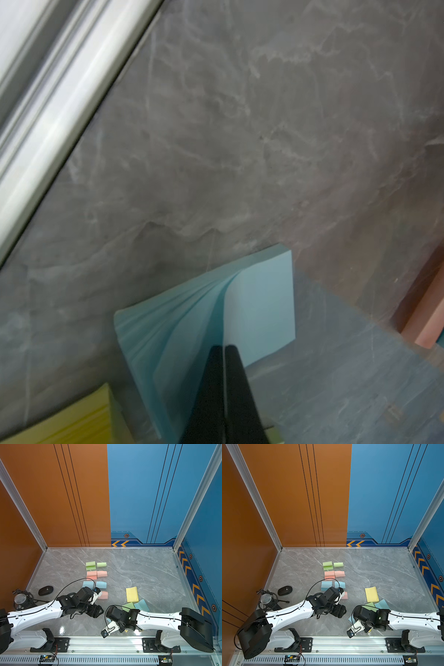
Query: how far apart the top page at (x=260, y=300) and the spot at (x=27, y=39)
Use inches. Digits only.
Result: 5
Query: What depth would a depth sensor at the camera report for the top page at (x=260, y=300)? Use inches. Digits only.
Result: 5
Query: Work out how far the spot at (x=379, y=128) is from the camera's viewpoint. Use inches. Digits only.
Result: 5
